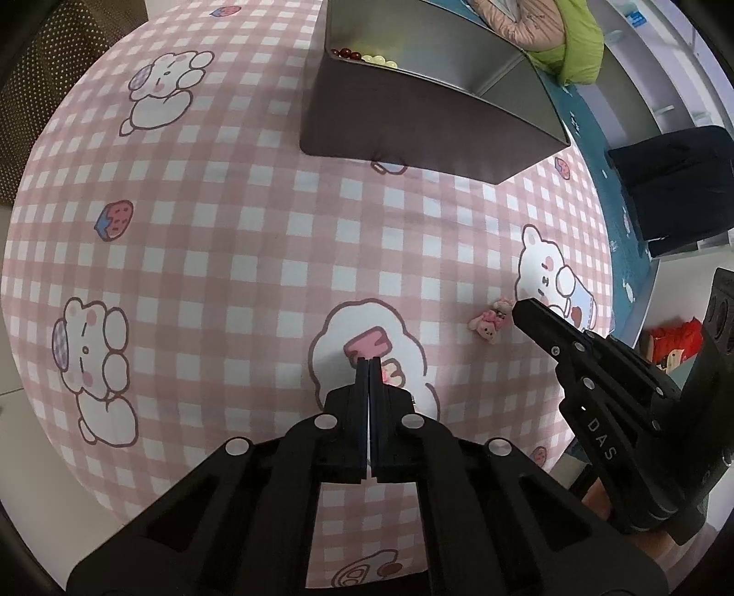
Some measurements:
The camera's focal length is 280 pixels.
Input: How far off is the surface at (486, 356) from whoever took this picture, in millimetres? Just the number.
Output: 162
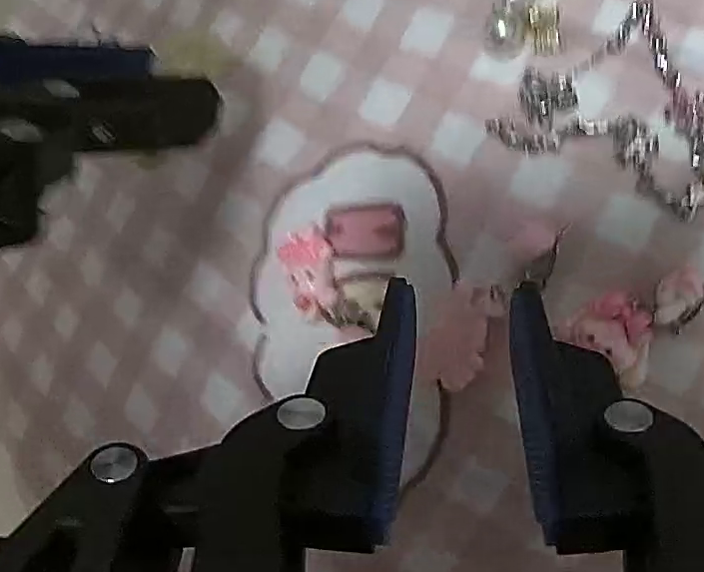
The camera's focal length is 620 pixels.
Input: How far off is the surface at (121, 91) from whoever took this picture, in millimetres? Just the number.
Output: 128
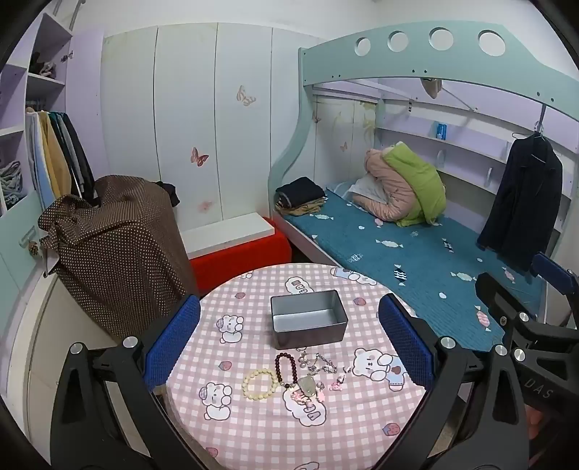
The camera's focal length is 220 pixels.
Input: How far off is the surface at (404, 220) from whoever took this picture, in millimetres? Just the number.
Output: 1410
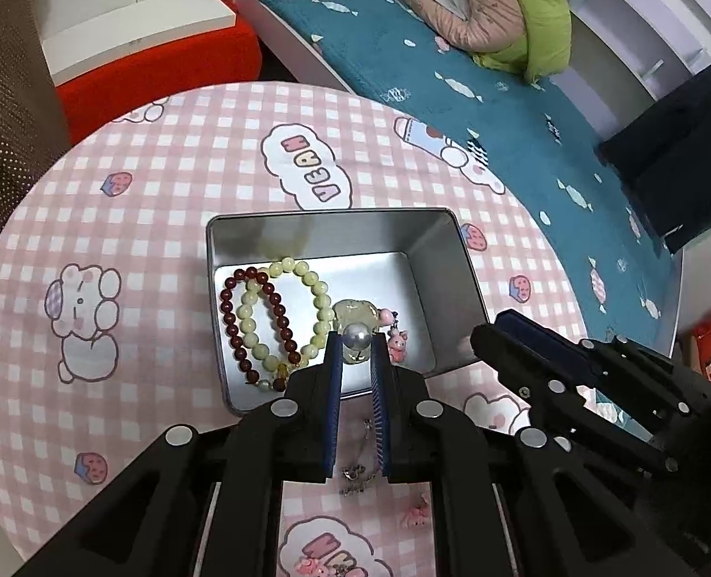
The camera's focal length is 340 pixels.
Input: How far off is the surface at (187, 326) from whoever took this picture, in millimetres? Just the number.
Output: 195
